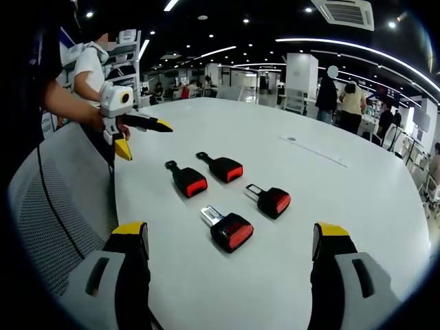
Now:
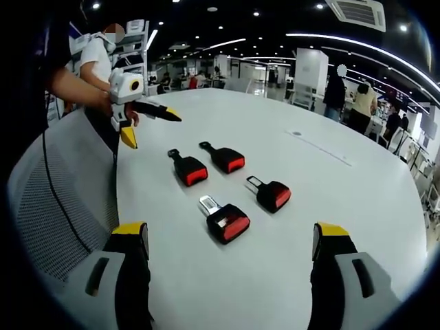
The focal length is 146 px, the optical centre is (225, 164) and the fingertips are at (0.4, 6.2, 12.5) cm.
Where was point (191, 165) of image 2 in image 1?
[190, 176]
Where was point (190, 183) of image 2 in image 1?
[190, 194]
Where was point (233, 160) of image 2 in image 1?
[231, 169]
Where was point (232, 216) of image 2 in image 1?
[236, 225]
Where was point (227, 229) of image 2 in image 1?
[232, 238]
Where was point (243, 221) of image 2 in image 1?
[247, 228]
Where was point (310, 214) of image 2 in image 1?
[310, 217]
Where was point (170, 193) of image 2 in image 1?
[171, 205]
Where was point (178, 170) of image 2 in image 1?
[177, 181]
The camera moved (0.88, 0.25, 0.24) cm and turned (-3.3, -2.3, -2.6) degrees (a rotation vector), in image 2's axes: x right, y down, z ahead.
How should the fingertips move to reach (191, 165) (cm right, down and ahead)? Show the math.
Same point in image 1: (190, 176)
Lens distortion: small
Corrected for the turn = (190, 176) rotated by (3.3, 2.3, 2.6) degrees = (196, 166)
Parallax in x = 196 - 191 = 5 px, too small to triangulate
Depth by eye ~ 30.0 cm
Right of the camera ~ -7.1 cm
Down from the camera ~ 0.1 cm
From the fingertips = (right, down, depth) - fingertips = (-7.1, 0.1, 30.0) - (0.4, 6.2, 12.5) = (-7.5, -6.1, 17.5) cm
Between the fingers? no
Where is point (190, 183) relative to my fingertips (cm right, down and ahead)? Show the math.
Same point in image 1: (190, 194)
Lens distortion: small
Corrected for the turn = (190, 194) rotated by (3.3, 2.3, 2.6) degrees = (195, 184)
Parallax in x = 195 - 190 = 5 px, too small to triangulate
Depth by eye ~ 27.9 cm
Right of the camera ~ -6.9 cm
Down from the camera ~ 3.6 cm
From the fingertips = (right, down, depth) - fingertips = (-6.9, 3.6, 27.9) - (0.4, 6.2, 12.5) = (-7.3, -2.6, 15.4) cm
Between the fingers? no
